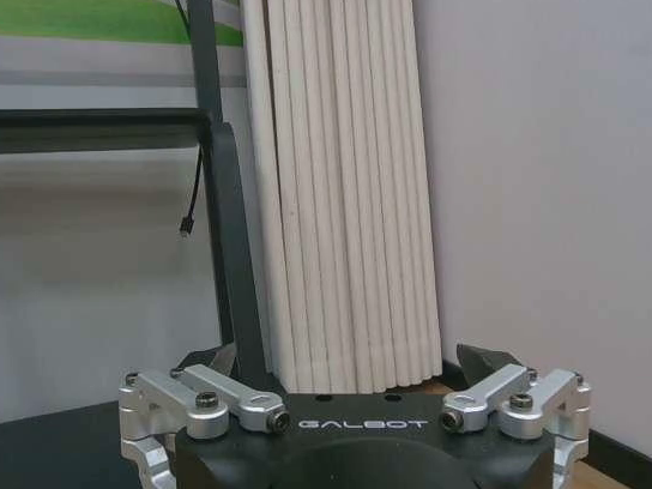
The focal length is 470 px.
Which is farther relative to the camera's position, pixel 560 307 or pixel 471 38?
pixel 471 38

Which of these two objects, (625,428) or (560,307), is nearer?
(625,428)

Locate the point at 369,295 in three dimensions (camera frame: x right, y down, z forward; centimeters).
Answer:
(9.1, 10.6, 97.7)

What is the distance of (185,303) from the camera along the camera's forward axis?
98.3cm

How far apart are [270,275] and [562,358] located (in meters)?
0.532

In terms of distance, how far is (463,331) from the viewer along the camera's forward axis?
1008 millimetres

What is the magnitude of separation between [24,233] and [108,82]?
12.84 inches

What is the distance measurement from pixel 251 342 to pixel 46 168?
526 millimetres

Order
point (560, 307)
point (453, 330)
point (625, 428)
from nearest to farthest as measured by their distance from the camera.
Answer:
1. point (625, 428)
2. point (560, 307)
3. point (453, 330)

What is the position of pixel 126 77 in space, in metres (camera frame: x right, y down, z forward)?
(-0.389, -0.327, 0.908)

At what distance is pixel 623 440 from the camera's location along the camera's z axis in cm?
69.8

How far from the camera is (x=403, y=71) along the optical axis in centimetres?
97.7

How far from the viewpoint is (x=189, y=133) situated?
75.0cm

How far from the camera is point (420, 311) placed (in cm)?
102.3

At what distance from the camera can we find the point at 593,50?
26.41 inches

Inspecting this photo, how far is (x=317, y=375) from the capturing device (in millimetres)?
938

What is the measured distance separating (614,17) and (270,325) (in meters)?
0.747

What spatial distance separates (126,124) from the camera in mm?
644

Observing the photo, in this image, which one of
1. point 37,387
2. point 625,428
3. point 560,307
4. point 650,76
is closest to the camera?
point 650,76

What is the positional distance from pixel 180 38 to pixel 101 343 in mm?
632

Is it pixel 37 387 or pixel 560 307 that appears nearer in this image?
pixel 560 307

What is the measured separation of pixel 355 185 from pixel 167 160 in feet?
1.265

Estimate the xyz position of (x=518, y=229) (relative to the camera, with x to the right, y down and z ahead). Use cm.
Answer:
(34.3, -2.7, 83.6)
